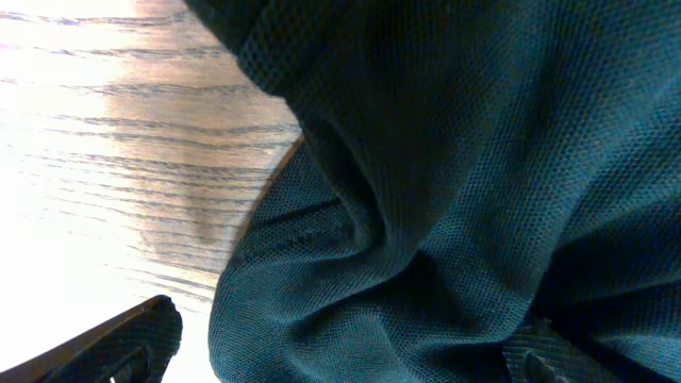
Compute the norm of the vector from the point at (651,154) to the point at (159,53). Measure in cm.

About 10.4 cm.

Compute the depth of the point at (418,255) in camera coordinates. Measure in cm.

About 8.9 cm.

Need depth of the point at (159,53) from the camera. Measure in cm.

About 7.8 cm.

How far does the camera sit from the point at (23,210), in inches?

About 4.7 in.

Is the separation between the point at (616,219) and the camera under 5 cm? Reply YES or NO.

NO.

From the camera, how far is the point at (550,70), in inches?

About 2.5 in.

